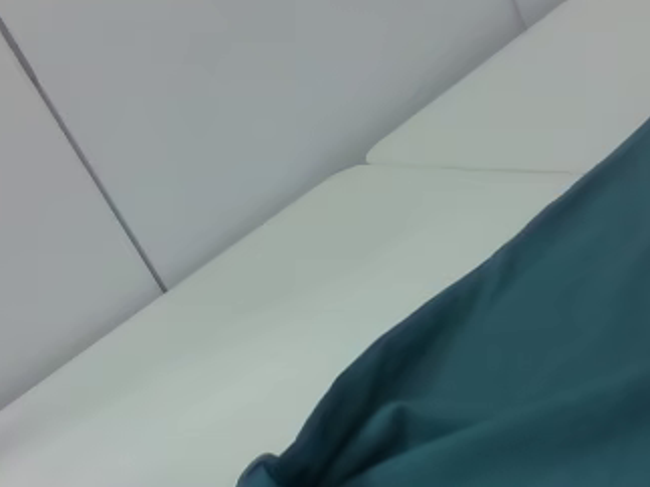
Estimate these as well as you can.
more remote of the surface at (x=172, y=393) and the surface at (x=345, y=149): surface at (x=345, y=149)
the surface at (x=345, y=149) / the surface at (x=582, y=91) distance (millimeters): 219
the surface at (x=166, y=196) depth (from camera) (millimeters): 919
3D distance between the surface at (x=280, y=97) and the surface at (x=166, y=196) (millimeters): 121
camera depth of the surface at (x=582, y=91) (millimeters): 838
